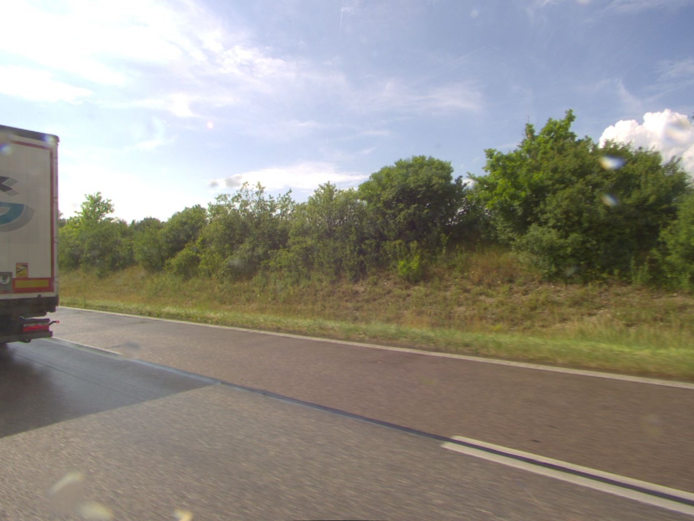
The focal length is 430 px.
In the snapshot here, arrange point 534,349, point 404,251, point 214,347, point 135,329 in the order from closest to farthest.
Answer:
point 534,349
point 214,347
point 135,329
point 404,251

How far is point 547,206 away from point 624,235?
2.42 metres

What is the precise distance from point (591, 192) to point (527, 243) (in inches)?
93.6

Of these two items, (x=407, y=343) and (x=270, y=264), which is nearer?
(x=407, y=343)

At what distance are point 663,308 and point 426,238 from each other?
860cm

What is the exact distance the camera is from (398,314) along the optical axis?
1486 cm

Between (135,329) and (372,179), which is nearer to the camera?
(135,329)

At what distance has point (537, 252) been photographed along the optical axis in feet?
47.7

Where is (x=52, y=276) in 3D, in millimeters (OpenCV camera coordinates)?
(-5180, 267, 7365)

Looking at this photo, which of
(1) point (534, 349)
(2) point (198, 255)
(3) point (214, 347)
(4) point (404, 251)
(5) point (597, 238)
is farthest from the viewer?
(2) point (198, 255)

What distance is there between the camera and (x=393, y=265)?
59.2 feet

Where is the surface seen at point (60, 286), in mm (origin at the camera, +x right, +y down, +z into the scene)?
(-5085, 436, 7427)

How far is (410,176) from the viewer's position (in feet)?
61.4

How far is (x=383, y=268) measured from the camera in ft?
60.5

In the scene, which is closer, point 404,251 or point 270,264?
point 404,251

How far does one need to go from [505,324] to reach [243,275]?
49.6 ft

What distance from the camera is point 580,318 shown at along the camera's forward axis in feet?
39.1

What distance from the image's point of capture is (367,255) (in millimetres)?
18955

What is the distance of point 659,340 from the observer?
994cm

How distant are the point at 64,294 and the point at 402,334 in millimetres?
6528

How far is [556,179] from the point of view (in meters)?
14.4

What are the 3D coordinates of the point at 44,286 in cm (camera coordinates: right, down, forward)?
(-522, 43, 723)

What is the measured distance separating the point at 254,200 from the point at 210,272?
5.53 m
